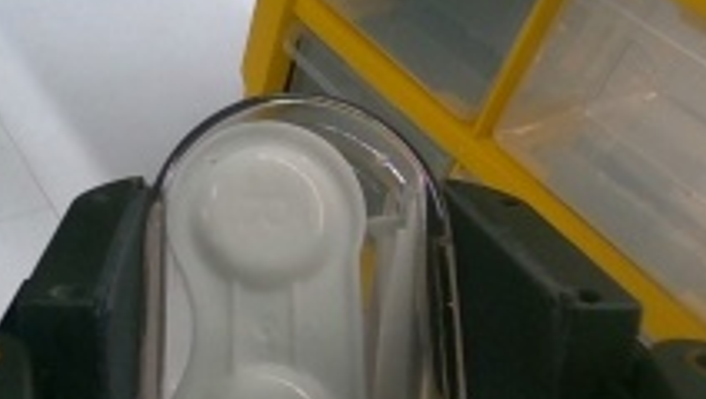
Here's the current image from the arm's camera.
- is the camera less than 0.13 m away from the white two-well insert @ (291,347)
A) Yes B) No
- A)
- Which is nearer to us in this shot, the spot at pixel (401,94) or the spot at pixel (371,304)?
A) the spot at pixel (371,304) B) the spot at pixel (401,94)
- A)
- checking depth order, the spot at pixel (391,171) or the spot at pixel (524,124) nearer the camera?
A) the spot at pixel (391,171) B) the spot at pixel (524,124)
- A)
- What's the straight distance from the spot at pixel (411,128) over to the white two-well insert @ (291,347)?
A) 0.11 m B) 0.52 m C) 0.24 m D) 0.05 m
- C)
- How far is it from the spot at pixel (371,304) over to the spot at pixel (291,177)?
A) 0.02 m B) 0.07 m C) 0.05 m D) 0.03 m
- A)
